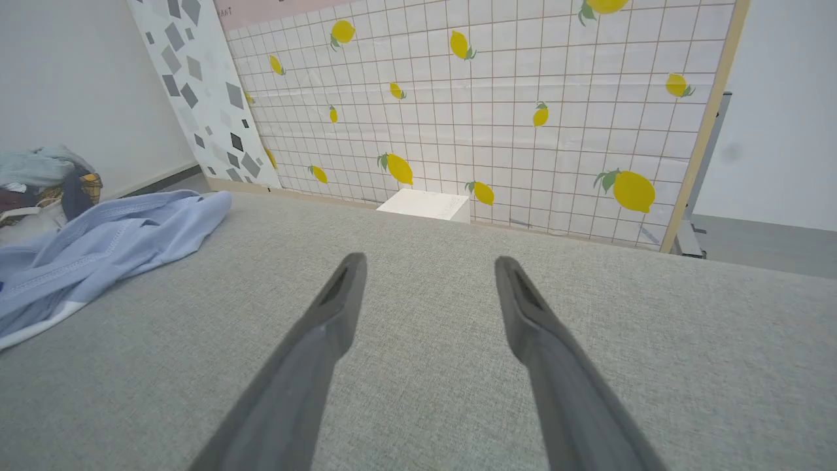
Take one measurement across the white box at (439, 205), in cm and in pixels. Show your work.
Actual size ≈ 23.1 cm
Edge pixels: (390, 198), (469, 210)
Size in the image = sqrt((469 - 390)^2 + (210 - 198)^2) = 80 px
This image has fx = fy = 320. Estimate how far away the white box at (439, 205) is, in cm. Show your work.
Distance from the camera = focal length * actual size / size in the image = 320 * 23.1 / 80 = 92.4 cm
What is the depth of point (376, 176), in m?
1.005
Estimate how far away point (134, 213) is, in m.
0.364
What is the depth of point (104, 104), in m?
1.431
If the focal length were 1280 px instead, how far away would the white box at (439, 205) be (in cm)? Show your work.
Distance from the camera = focal length * actual size / size in the image = 1280 * 23.1 / 80 = 369.6 cm
